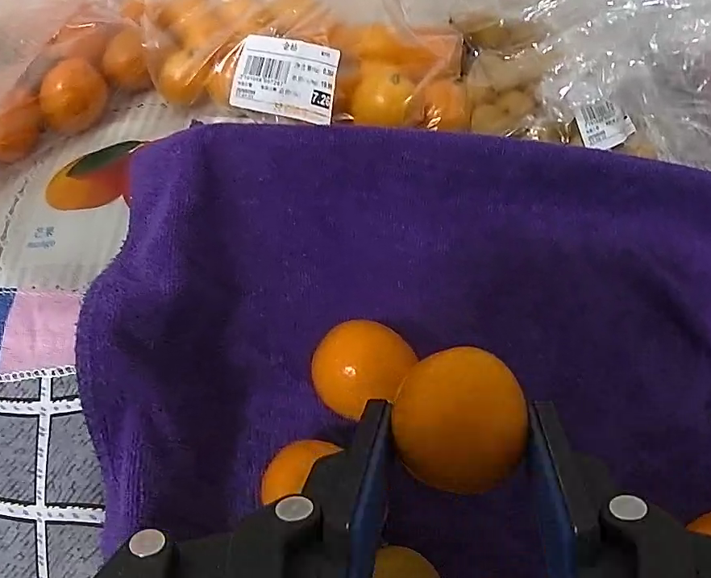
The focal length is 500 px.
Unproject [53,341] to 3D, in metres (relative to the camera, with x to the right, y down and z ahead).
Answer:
(-0.122, 0.020, 0.171)

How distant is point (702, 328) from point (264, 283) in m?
0.19

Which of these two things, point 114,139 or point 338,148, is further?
point 114,139

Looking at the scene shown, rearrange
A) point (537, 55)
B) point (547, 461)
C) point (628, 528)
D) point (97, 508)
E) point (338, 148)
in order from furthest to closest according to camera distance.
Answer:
point (537, 55), point (338, 148), point (97, 508), point (547, 461), point (628, 528)

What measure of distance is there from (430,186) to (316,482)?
13.6 centimetres

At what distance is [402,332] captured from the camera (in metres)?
0.18

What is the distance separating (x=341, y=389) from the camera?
0.14m

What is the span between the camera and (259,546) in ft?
0.23

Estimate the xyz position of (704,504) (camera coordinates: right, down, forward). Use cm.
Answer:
(13.2, 8.7, 14.5)

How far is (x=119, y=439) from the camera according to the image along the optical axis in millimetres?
125

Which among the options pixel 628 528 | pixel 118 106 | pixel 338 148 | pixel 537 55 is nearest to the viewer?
pixel 628 528

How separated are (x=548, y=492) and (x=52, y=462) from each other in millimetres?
162

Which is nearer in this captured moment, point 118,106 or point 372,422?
point 372,422

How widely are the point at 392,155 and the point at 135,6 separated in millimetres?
192

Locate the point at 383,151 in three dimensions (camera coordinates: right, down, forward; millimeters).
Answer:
(10, -53, 188)

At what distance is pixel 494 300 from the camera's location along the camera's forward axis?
0.621ft

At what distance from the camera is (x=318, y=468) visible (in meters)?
0.09

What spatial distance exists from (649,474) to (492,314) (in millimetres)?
89

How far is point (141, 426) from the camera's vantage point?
125 mm

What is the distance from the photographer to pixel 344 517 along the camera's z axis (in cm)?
7.7

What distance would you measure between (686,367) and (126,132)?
29.4 centimetres

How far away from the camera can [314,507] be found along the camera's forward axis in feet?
0.26

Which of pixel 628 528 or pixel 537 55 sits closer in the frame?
pixel 628 528
